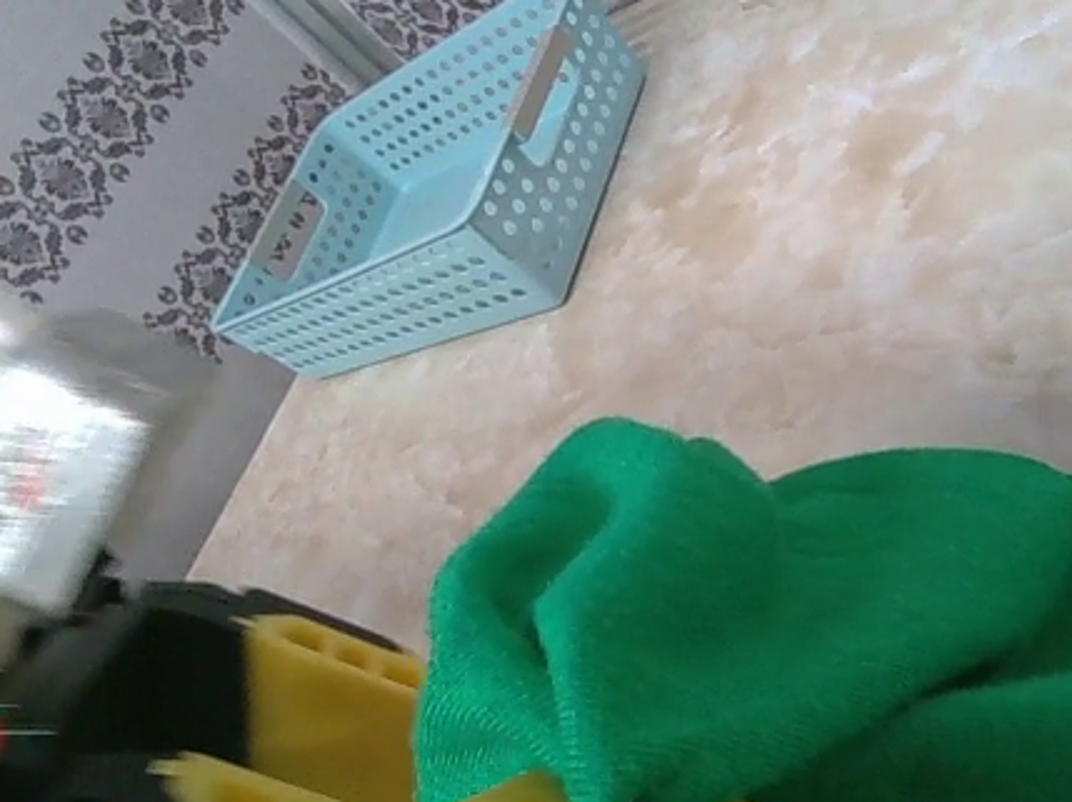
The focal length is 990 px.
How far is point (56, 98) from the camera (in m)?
0.71
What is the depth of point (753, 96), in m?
0.53
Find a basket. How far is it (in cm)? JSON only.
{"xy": [496, 223], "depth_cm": 50.6}
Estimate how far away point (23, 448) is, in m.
0.15
